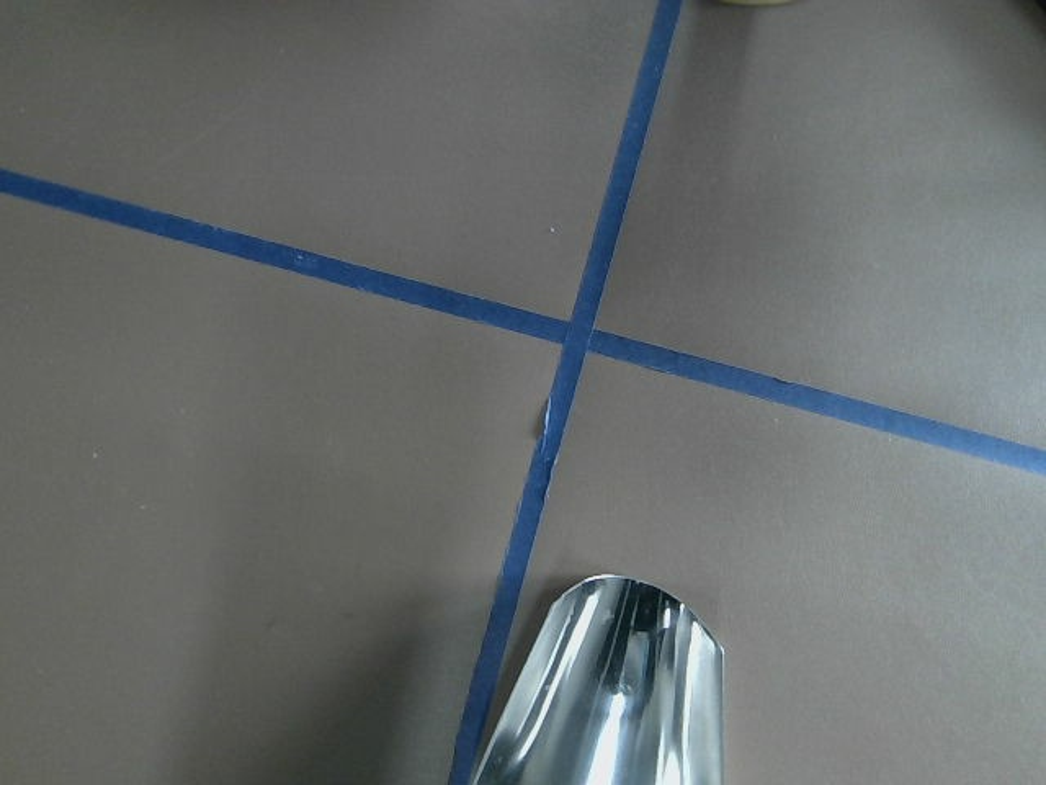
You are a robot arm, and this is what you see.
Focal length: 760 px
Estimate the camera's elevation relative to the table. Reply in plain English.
It's 32.1 cm up.

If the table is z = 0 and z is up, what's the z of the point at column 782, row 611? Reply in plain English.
Its height is 0.0 cm.

